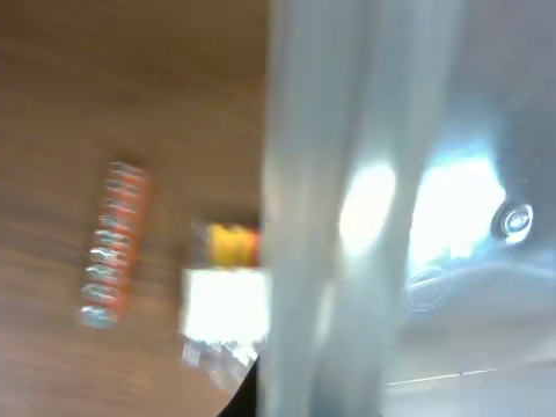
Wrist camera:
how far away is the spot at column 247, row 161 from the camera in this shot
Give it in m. 0.315
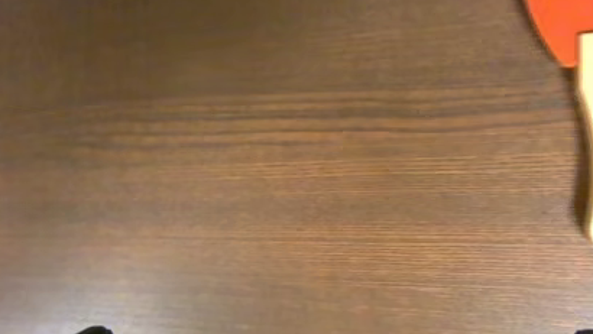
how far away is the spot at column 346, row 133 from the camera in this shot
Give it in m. 0.324
